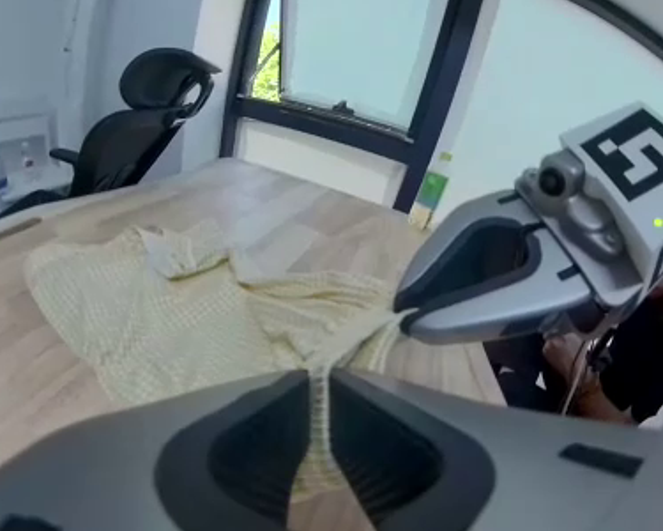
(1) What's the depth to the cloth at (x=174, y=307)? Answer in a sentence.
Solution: It's 24.6 centimetres away.
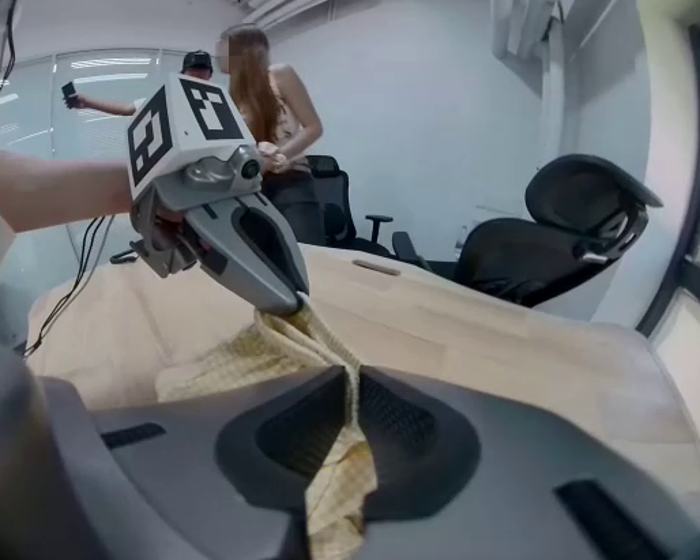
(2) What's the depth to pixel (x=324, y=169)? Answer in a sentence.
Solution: It's 144.0 centimetres away.
